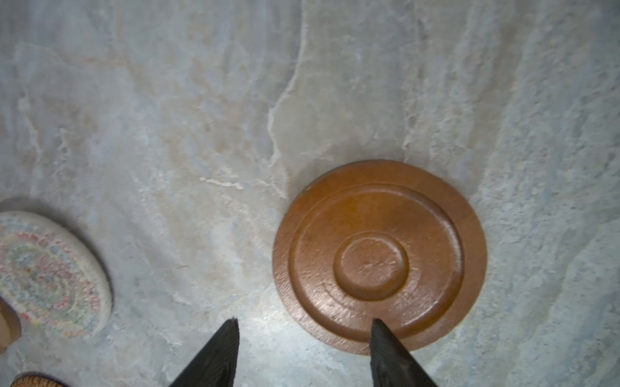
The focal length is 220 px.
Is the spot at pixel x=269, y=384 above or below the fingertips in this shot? Below.
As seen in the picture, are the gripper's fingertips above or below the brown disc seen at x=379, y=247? Below.
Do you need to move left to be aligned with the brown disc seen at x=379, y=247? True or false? False.
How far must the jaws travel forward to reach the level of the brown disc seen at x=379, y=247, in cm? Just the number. 4
